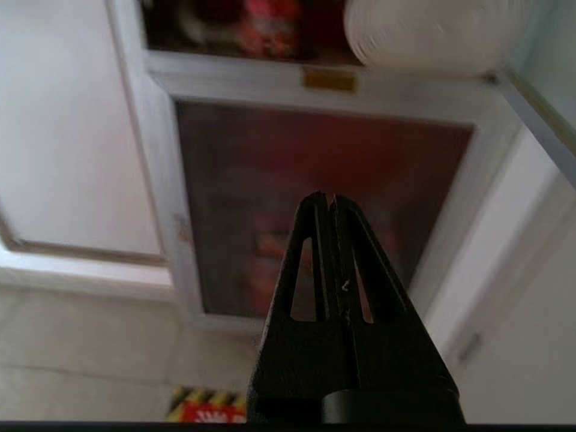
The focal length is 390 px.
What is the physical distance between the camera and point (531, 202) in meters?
0.624

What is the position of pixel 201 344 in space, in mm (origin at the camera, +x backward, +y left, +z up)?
(-1304, 288, -430)

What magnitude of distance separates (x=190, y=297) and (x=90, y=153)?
481 millimetres

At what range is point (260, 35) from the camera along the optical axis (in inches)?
26.06

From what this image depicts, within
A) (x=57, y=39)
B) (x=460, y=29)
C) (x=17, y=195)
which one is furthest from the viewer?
(x=17, y=195)

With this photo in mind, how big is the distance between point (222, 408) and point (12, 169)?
932 millimetres

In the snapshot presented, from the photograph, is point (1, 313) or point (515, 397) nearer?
point (515, 397)

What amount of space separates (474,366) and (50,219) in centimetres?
127.8

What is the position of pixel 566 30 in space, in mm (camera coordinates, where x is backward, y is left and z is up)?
(-527, -389, 259)

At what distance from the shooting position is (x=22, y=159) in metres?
1.105

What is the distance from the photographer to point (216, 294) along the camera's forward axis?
3.518ft

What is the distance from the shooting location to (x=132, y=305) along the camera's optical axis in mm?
1397

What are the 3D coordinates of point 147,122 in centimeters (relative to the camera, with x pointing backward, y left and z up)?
(-73.7, 26.3, 17.7)

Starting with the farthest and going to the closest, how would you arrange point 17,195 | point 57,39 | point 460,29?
point 17,195 → point 57,39 → point 460,29

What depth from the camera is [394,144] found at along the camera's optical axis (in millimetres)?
711

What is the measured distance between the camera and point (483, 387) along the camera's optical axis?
2.463ft

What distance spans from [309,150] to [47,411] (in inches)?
42.52

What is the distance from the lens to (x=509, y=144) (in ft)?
2.221

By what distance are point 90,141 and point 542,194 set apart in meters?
1.042

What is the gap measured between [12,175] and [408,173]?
1.116m

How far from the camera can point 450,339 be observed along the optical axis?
0.864 meters

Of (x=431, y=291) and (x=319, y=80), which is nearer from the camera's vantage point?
(x=319, y=80)

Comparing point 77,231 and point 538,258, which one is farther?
point 77,231
